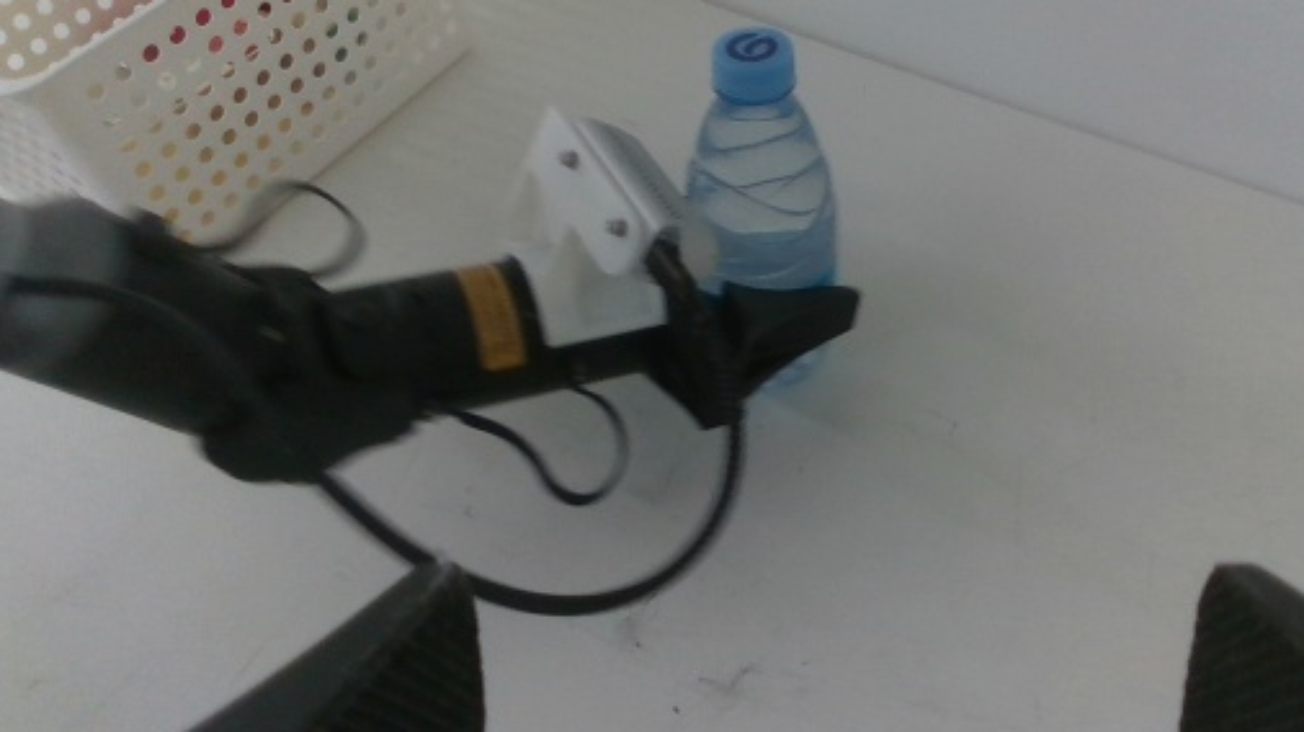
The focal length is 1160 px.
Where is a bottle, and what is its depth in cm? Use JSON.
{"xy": [756, 184], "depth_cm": 44.3}
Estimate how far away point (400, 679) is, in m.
0.10
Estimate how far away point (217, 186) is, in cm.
60.2
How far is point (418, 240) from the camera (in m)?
0.64
